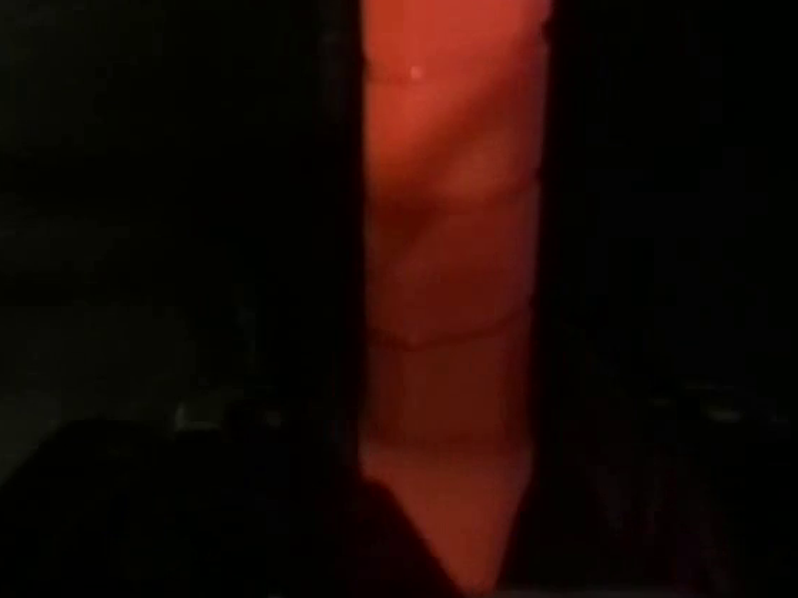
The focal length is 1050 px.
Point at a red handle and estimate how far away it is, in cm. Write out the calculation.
Position in the image: (458, 42)
Edge pixels: (364, 157), (541, 157)
Size in the image = 541 - 364 = 177 px
True size ≈ 2.4 cm
Distance = focal length · true size / size in the image = 1050 · 2.4 / 177 = 14.2 cm
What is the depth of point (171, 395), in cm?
17.5
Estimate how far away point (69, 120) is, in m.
0.153
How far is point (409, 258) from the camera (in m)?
0.143
